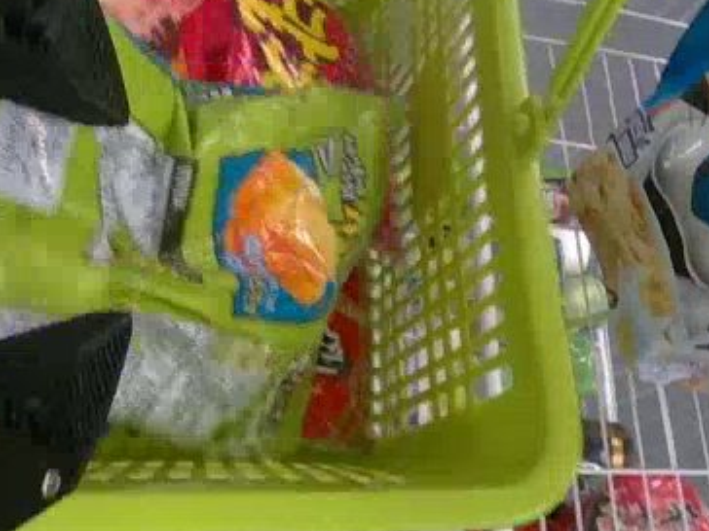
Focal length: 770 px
(1) If you measured straight from the surface at [86, 407] to the surface at [620, 302] with a ruler, what would you get? Roughly is fine.
Solution: Looks like 0.41 meters.
(2) Which is farther away in this picture, the surface at [94, 55] or the surface at [620, 302]?
Solution: The surface at [620, 302] is further.
(3) Say whether the surface at [90, 401] sits closer to the lens than the surface at [647, 504] does.
Solution: yes
(4) What's the distance from my viewpoint to the surface at [688, 524]? Roughly is fine.
Solution: Maybe 0.53 meters.
(5) Estimate the distance between the camera and the surface at [86, 407]. Roughly is fine.
Solution: That's 0.16 meters.
(6) How far is the surface at [55, 20] from me, looking through this camera? Roughly is fine.
Solution: Somewhere near 0.14 meters.
